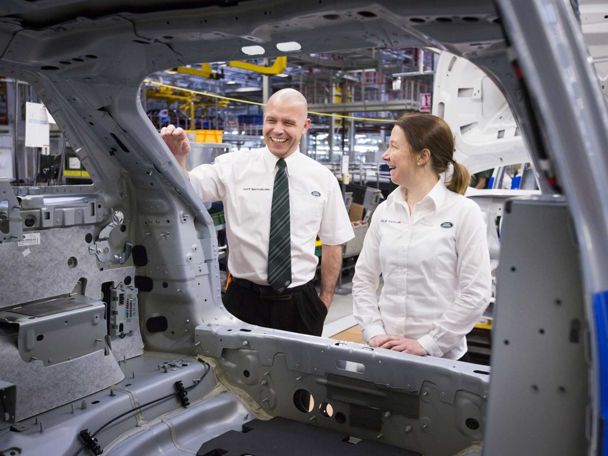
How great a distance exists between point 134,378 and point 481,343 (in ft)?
9.66

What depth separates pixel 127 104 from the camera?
2.42 m

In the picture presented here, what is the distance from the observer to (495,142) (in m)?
5.56

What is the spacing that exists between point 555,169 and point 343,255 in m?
6.80

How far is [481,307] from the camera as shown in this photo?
223 centimetres

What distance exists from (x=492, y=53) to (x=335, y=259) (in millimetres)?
2137

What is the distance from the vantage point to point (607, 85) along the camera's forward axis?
4.32m

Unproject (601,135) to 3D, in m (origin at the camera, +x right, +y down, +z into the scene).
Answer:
(0.57, -0.18, 1.11)

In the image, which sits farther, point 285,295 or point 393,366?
point 285,295

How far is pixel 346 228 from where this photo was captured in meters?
3.41

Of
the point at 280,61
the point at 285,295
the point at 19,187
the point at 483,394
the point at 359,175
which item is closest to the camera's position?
the point at 483,394

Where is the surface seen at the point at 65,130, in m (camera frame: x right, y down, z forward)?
(-1.04, -0.42, 2.52)

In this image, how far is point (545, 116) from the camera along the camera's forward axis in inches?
43.2

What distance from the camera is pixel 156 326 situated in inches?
110

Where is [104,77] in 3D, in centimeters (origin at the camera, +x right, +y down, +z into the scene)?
(-80, -60, 231)

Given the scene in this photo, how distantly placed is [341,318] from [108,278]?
13.8 feet

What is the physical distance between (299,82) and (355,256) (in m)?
11.5

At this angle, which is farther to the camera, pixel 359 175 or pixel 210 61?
pixel 359 175

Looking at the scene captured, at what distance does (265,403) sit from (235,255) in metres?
0.90

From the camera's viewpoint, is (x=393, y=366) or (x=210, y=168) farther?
(x=210, y=168)

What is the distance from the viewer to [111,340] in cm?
260

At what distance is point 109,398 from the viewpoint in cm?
224

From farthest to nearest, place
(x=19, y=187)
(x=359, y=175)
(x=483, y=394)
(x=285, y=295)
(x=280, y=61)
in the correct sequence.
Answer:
(x=359, y=175)
(x=280, y=61)
(x=285, y=295)
(x=19, y=187)
(x=483, y=394)
